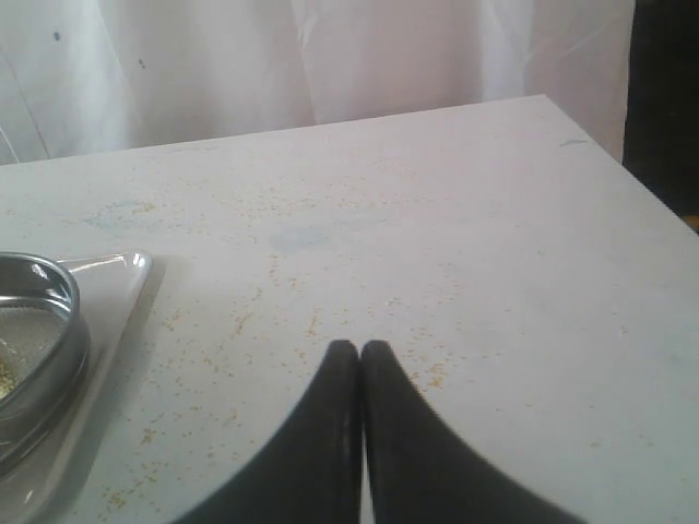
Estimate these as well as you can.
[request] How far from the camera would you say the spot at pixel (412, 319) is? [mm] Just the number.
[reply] 371
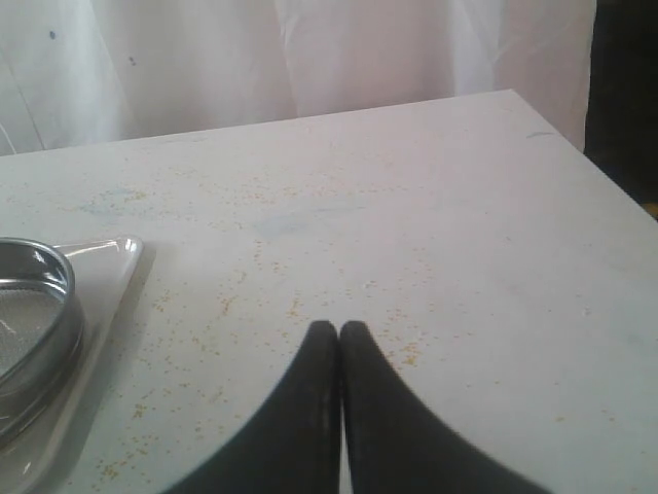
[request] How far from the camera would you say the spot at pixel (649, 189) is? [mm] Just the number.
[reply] 832
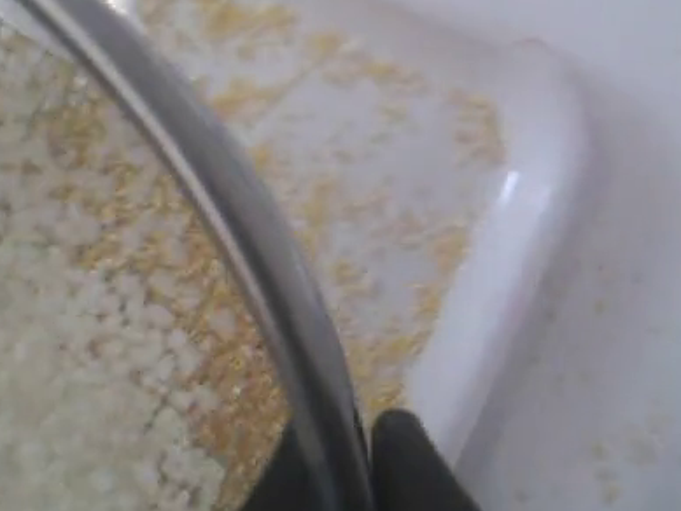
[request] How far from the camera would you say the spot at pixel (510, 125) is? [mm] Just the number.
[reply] 189
